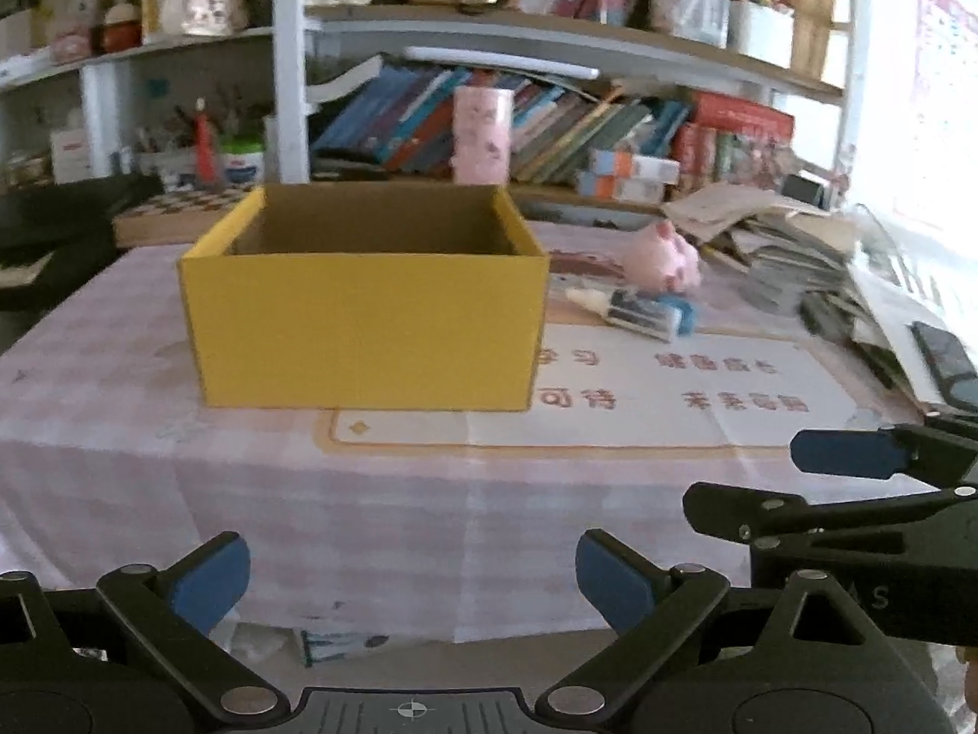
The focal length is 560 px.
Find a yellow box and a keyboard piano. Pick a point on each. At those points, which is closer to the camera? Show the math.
Yellow box: pixel (339, 296), depth ≈ 34.8 cm
Keyboard piano: pixel (16, 252), depth ≈ 69.0 cm
Comparison: 34.8 < 69.0
Closer: yellow box
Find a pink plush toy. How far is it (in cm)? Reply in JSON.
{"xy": [658, 263], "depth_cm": 54.9}
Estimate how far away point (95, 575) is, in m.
0.449
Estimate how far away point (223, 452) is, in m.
0.359
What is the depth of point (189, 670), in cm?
6.3
